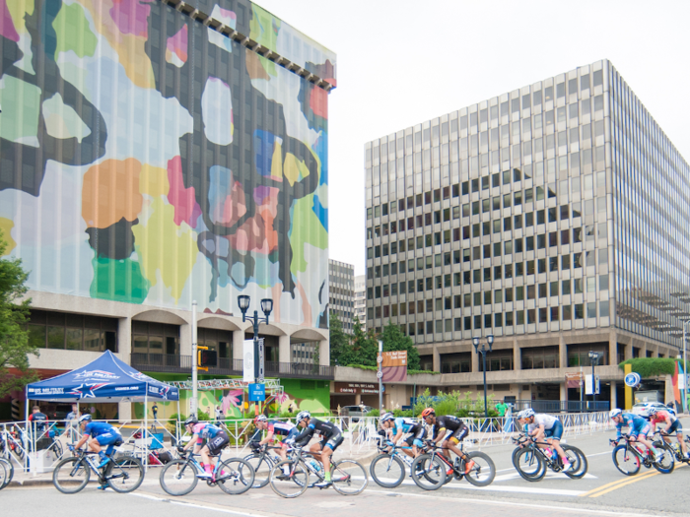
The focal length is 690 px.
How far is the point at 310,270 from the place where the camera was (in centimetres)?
6388

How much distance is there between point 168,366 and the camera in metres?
51.3

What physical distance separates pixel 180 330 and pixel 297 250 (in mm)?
13443

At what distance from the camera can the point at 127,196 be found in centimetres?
4994

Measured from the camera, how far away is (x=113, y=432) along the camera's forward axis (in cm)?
1534

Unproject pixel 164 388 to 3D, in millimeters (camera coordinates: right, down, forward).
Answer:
(-5526, 3975, 21203)

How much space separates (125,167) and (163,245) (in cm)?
631

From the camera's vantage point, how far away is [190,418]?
1858 centimetres

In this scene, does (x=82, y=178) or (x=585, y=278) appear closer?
(x=82, y=178)

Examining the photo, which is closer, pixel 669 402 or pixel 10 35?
pixel 10 35

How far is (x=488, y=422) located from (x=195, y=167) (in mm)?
32975

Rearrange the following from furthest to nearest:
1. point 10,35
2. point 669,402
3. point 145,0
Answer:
1. point 669,402
2. point 145,0
3. point 10,35

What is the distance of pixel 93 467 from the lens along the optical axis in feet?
49.5

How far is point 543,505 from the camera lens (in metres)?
12.4

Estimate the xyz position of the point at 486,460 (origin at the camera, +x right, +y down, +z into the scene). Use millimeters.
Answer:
(3118, 4454, 15297)

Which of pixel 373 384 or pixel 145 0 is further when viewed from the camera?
pixel 373 384

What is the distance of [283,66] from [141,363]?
30.5 meters

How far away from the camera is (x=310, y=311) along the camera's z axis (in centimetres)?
6353

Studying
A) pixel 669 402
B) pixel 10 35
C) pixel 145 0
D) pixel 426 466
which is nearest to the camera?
pixel 426 466

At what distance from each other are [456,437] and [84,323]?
127ft

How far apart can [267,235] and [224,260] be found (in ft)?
17.2

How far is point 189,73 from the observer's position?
182 feet

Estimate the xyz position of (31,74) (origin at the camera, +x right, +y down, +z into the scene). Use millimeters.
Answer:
(-20356, -11952, 45000)
